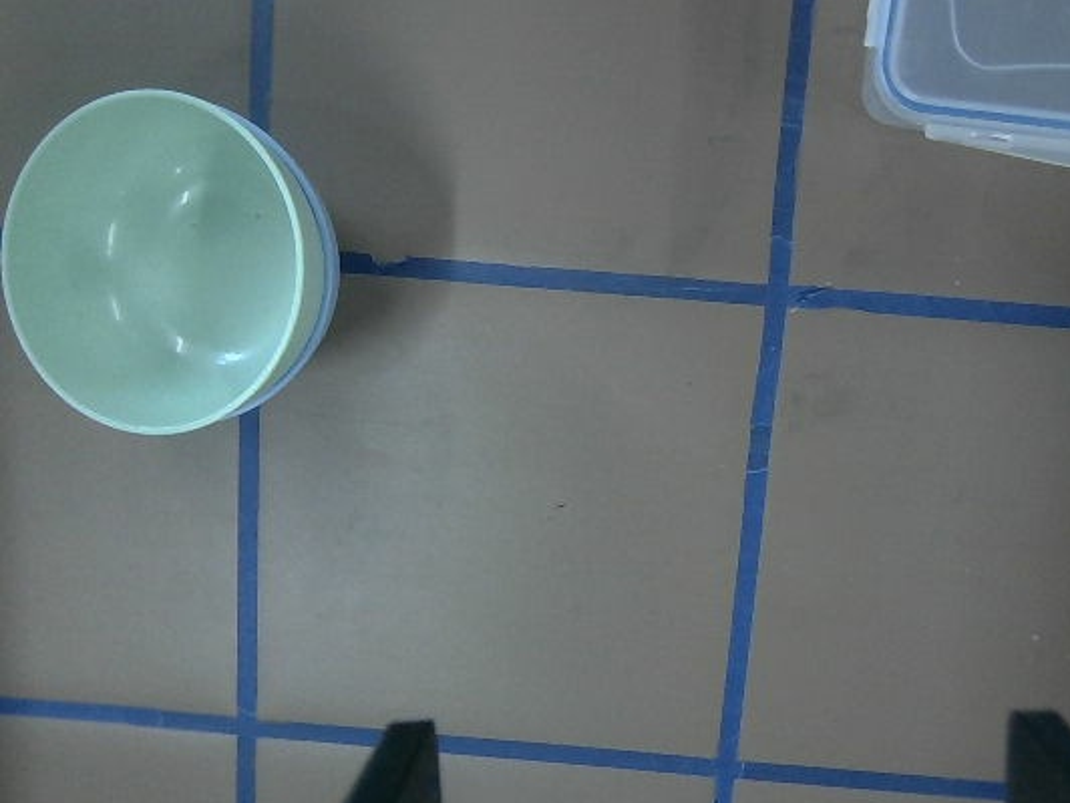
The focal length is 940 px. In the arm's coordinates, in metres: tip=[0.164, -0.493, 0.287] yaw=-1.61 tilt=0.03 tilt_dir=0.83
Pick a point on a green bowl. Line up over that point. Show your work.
Green bowl: at (167, 258)
Spot straight below the gripper: (690, 465)
Offset right in the picture ≈ -0.241 m
Offset up in the picture ≈ 0.104 m
Picture right, in the arm's axes = (cos(yaw), sin(yaw)) = (cos(-1.61), sin(-1.61)) = (-0.039, -0.999)
Picture up, in the arm's axes = (-sin(yaw), cos(yaw)) = (0.999, -0.039)
Move = offset right · picture right + offset up · picture up = -0.241 · (-0.039, -0.999) + 0.104 · (0.999, -0.039) = (0.113, 0.237) m
New position = tip + move = (0.164, -0.493) + (0.113, 0.237) = (0.277, -0.256) m
Distance to move = √(0.113² + 0.237²) = 0.263 m
Lined up before moving (within 0.02 m)? 0.263 ≥ 0.02, so no
